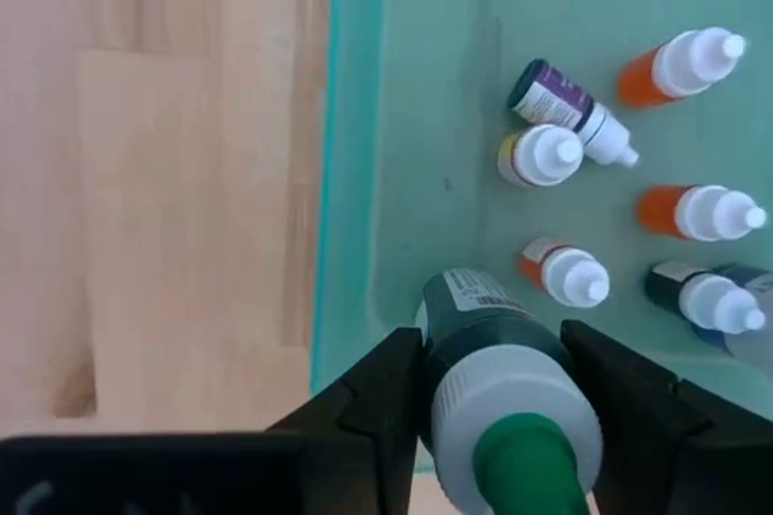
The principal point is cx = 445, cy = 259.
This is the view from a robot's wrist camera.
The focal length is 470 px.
Q: What is the 3D position of the tiny white-capped bottle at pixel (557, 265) relative to the camera, given as x, y, z in cm with axes x right, y down, z forward?
A: (3.3, 0.1, 14.1)
